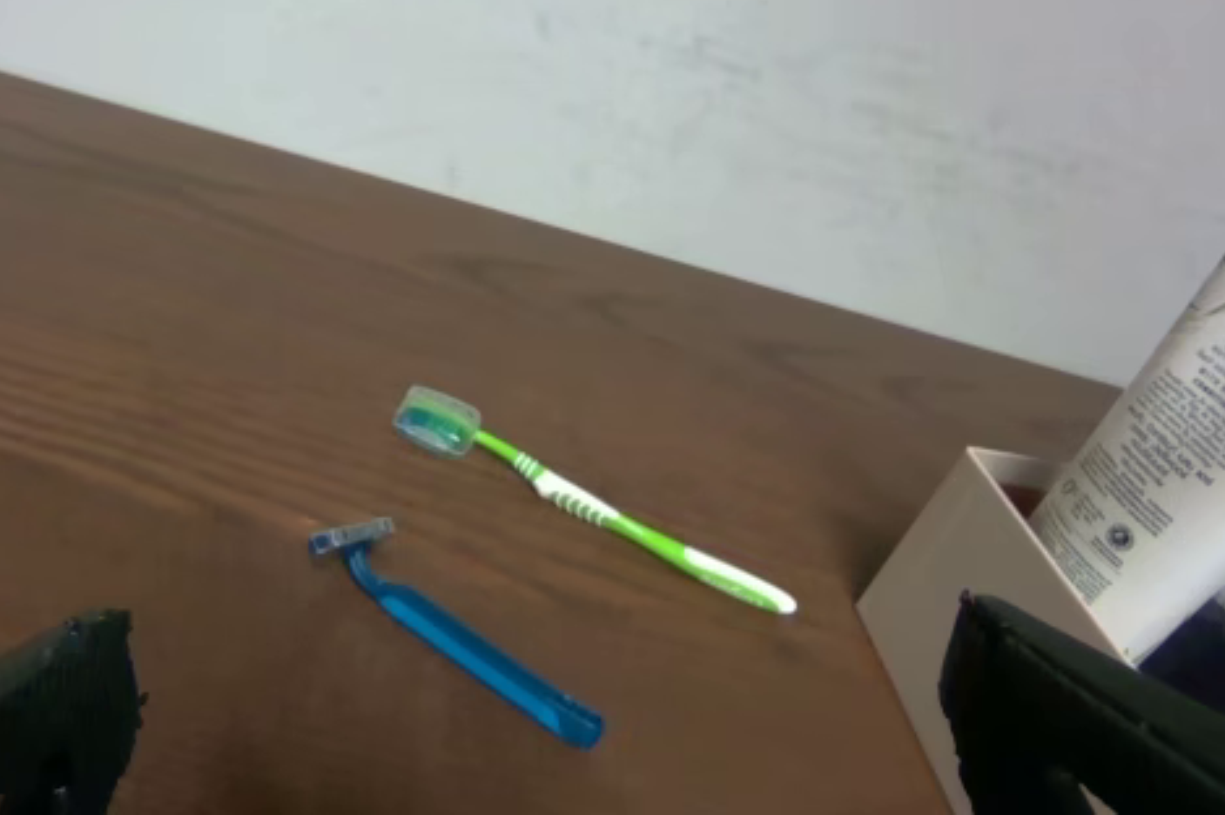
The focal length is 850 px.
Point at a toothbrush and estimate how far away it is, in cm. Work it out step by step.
Pixel: (440, 421)
Edges: (404, 405), (792, 599)
Apparent span = √((792 − 404)² + (599 − 405)²) = 434 px
Real span ≈ 18.2 cm
Distance from the camera = focal length × real span ÷ apparent span = 850 × 18.2 ÷ 434 = 35.6 cm
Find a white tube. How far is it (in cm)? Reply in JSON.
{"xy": [1223, 440], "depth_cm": 23.6}
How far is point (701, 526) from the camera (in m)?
0.384
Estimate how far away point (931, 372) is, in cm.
58.6
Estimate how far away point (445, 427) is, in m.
0.374
